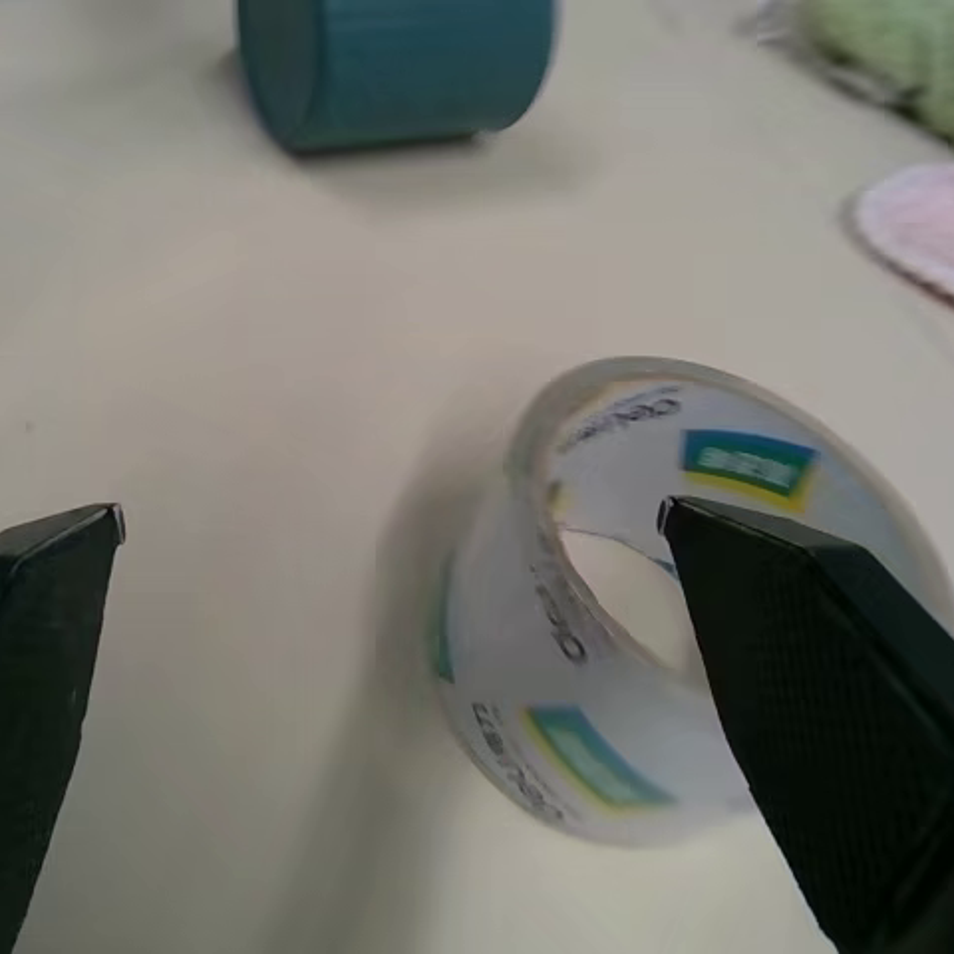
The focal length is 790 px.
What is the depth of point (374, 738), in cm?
16.4
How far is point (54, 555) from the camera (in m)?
0.080
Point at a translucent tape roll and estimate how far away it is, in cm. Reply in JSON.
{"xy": [346, 74], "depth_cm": 25.5}
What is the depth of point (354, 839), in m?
0.150
